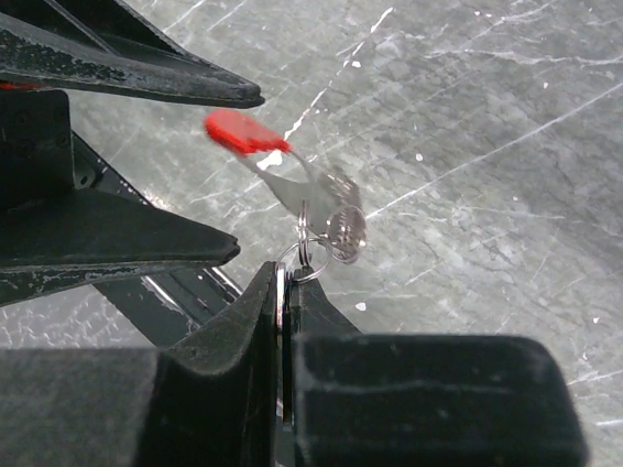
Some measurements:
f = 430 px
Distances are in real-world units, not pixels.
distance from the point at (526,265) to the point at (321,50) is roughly 29.0 cm
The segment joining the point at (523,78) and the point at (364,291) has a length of 25.2 cm.
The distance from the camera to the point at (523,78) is 39.7 cm.
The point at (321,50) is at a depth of 43.0 cm.
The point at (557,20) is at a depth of 38.8 cm.
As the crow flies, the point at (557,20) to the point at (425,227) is 22.4 cm.
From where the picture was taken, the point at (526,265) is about 41.0 cm away.
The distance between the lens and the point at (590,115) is 38.9 cm.
